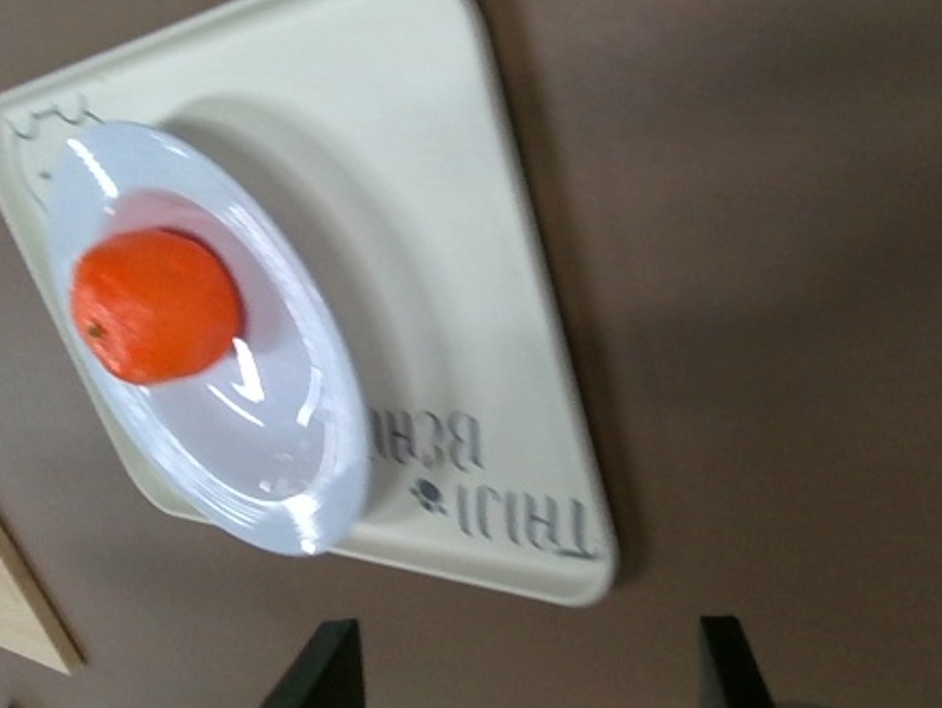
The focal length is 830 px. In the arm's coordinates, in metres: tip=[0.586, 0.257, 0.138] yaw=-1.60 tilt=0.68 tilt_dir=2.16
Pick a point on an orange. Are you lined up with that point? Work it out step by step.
Orange: pixel (156, 306)
Going straight down, the gripper lands at: (780, 362)
Error right in the image ~ -0.267 m
Error up in the image ~ -0.024 m (as if seen from straight overhead; perspective puts the point's pixel above the landing spot)
Image right, in the arm's axes = (cos(yaw), sin(yaw)) = (cos(-1.60), sin(-1.60)) = (-0.029, -1.000)
Image up, in the arm's axes = (-sin(yaw), cos(yaw)) = (1.000, -0.029)
Move = error right * image right + error up * image up = -0.267 * (-0.029, -1.000) + (-0.024) * (1.000, -0.029) = (-0.016, 0.268) m
Goal = tip + move = (0.586, 0.257) + (-0.016, 0.268) = (0.570, 0.525) m
Length of the move = sqrt((-0.016)**2 + 0.268**2) = 0.268 m
Lined up (within 0.02 m)? 0.268 >= 0.02, so no
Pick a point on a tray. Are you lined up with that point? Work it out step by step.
Tray: pixel (339, 88)
Going straight down, the gripper lands at: (780, 362)
Error right in the image ~ -0.180 m
Error up in the image ~ 0.070 m
Image right, in the arm's axes = (cos(yaw), sin(yaw)) = (cos(-1.60), sin(-1.60)) = (-0.029, -1.000)
Image up, in the arm's axes = (-sin(yaw), cos(yaw)) = (1.000, -0.029)
Move = error right * image right + error up * image up = -0.180 * (-0.029, -1.000) + 0.070 * (1.000, -0.029) = (0.075, 0.178) m
Goal = tip + move = (0.586, 0.257) + (0.075, 0.178) = (0.661, 0.435) m
Length of the move = sqrt(0.075**2 + 0.178**2) = 0.193 m
Lined up (within 0.02 m)? 0.193 >= 0.02, so no
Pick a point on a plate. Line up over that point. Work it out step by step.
Plate: pixel (261, 438)
Going straight down, the gripper lands at: (780, 362)
Error right in the image ~ -0.278 m
Error up in the image ~ -0.124 m
Image right, in the arm's axes = (cos(yaw), sin(yaw)) = (cos(-1.60), sin(-1.60)) = (-0.029, -1.000)
Image up, in the arm's axes = (-sin(yaw), cos(yaw)) = (1.000, -0.029)
Move = error right * image right + error up * image up = -0.278 * (-0.029, -1.000) + (-0.124) * (1.000, -0.029) = (-0.116, 0.282) m
Goal = tip + move = (0.586, 0.257) + (-0.116, 0.282) = (0.470, 0.539) m
Length of the move = sqrt((-0.116)**2 + 0.282**2) = 0.305 m
Lined up before moving (within 0.02 m)? 0.305 >= 0.02, so no
